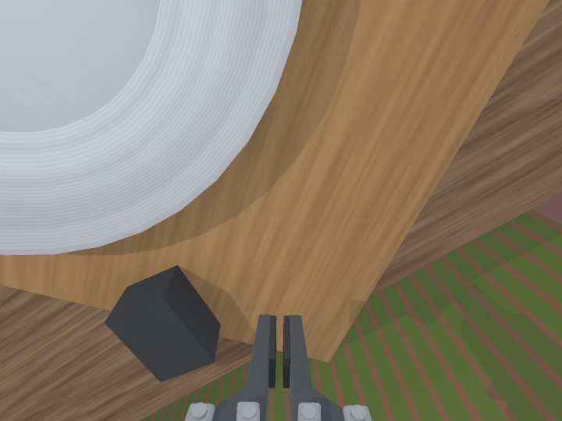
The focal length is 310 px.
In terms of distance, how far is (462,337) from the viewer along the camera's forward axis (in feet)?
1.343

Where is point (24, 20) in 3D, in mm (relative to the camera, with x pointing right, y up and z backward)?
(-105, 78, -128)

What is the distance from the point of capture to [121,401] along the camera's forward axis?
0.231 m

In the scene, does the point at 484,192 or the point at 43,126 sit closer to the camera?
the point at 43,126

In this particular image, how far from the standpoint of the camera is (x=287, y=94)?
0.487 ft

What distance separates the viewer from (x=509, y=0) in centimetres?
13.7

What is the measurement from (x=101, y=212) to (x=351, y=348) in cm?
45.4

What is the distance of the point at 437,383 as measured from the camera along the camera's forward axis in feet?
1.261

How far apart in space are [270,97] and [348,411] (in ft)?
0.376

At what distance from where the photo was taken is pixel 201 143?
138mm

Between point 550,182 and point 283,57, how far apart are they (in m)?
0.165

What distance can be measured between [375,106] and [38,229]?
0.173 m

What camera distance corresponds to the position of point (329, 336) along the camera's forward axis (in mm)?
214

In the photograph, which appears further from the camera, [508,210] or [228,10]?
[508,210]

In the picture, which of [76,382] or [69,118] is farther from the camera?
[76,382]

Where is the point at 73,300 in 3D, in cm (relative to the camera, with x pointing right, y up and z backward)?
(-12.7, -5.5, -19.2)

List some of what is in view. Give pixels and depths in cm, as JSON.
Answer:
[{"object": "block", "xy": [166, 324], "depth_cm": 16.5}]

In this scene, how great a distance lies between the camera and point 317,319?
207 millimetres
